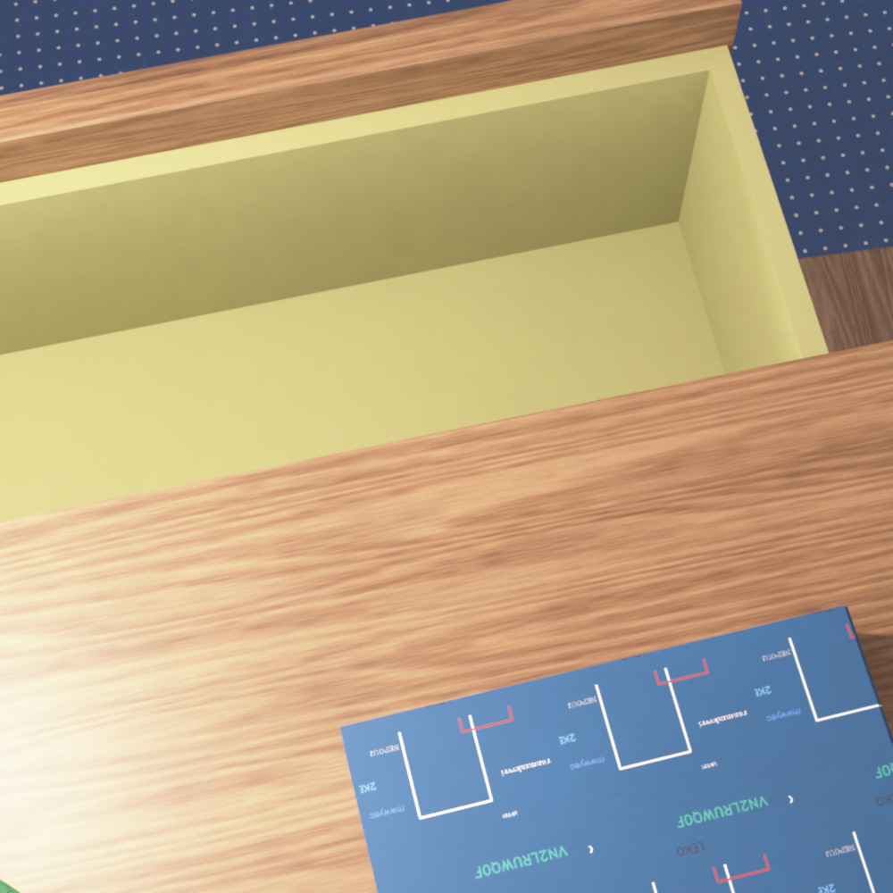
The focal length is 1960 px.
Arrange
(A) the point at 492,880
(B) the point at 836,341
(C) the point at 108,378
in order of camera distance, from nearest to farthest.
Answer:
(A) the point at 492,880, (C) the point at 108,378, (B) the point at 836,341

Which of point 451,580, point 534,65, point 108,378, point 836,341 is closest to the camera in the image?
point 451,580

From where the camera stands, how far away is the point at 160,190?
627mm

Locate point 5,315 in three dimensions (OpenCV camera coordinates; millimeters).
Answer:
(-152, -45, 678)

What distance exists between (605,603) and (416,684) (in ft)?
0.180

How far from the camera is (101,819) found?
50.0 cm

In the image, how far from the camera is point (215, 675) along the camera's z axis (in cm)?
51.4

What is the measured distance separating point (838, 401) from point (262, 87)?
0.201 metres

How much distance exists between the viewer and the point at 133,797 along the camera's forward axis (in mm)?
502

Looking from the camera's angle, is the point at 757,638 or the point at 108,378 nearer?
the point at 757,638

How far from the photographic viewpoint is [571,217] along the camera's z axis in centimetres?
70.2

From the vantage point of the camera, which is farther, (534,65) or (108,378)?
(108,378)

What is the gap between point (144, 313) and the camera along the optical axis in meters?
0.698

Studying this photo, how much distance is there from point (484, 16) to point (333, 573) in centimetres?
33.0

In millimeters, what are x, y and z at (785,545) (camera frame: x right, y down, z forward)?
(91, 27, 528)

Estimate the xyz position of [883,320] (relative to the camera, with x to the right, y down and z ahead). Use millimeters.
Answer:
(265, -77, 1187)

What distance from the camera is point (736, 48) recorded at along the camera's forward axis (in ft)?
7.546

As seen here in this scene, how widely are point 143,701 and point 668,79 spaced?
267 millimetres

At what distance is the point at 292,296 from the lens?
27.97 inches

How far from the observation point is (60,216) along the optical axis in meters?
0.628

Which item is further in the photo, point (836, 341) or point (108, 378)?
point (836, 341)

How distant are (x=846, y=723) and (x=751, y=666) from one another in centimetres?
2.7

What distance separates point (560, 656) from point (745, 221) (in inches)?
7.14
